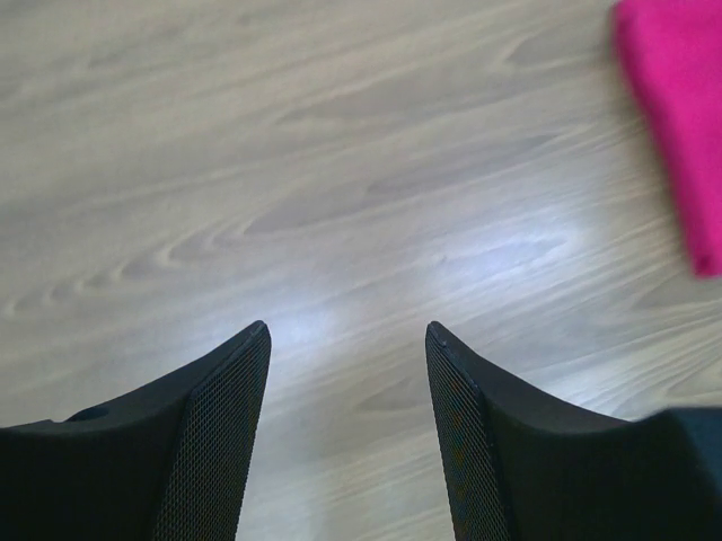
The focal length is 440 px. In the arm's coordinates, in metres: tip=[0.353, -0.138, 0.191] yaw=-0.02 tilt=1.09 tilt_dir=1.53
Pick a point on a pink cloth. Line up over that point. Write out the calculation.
Pink cloth: pixel (668, 38)
Going straight down, the gripper lands at: (346, 352)
Offset right in the image ≈ 0.245 m
Offset up in the image ≈ 0.234 m
Image right, in the arm's axes = (cos(yaw), sin(yaw)) = (cos(-0.02), sin(-0.02)) = (1.000, -0.020)
Image up, in the arm's axes = (-sin(yaw), cos(yaw)) = (0.020, 1.000)
Move = offset right × image right + offset up × image up = 0.245 × (1.000, -0.020) + 0.234 × (0.020, 1.000) = (0.250, 0.229) m
Goal = tip + move = (0.353, -0.138) + (0.250, 0.229) = (0.603, 0.091) m
Length of the move = √(0.250² + 0.229²) = 0.339 m
Lined up before the move (within 0.02 m)? 0.339 ≥ 0.02, so no
